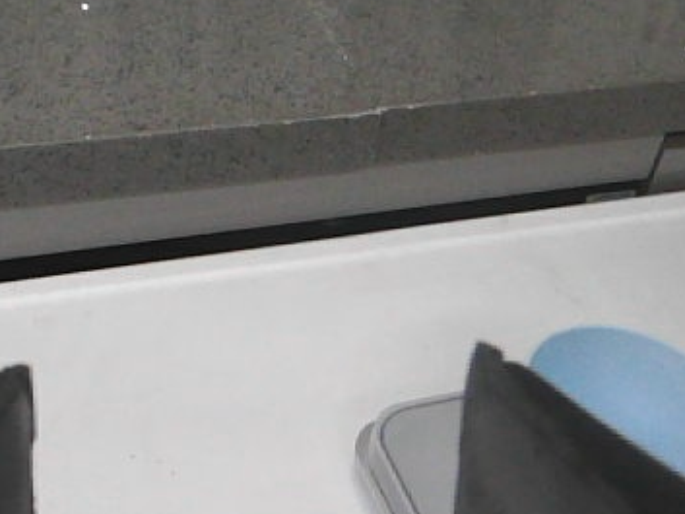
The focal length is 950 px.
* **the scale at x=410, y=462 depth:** 42.4 cm
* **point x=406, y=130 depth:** 54.4 cm
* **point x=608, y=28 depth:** 64.2 cm
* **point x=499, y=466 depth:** 10.7 cm
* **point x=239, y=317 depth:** 52.9 cm
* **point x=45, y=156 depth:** 46.9 cm
